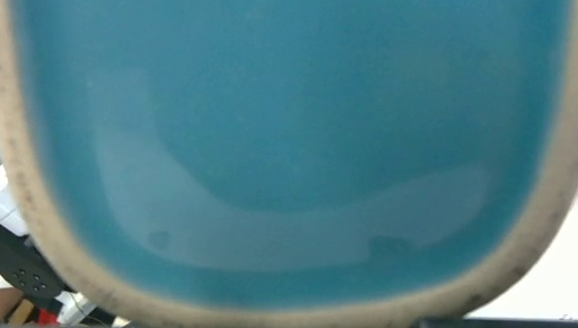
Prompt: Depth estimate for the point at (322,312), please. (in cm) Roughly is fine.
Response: 6 centimeters

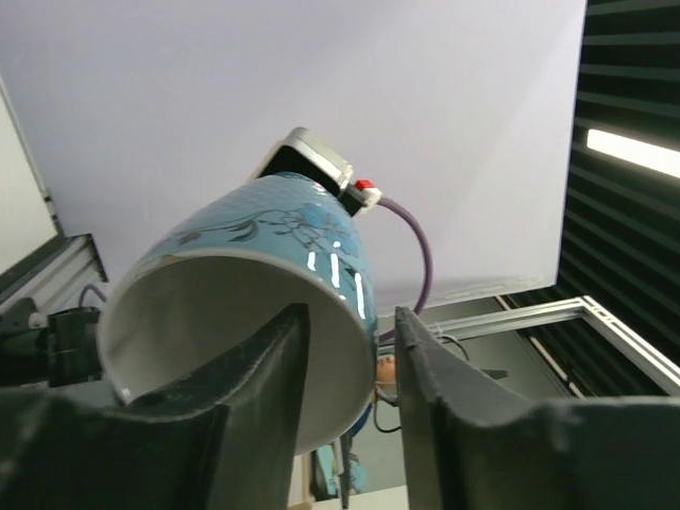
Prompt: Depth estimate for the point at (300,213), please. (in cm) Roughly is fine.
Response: 15 centimeters

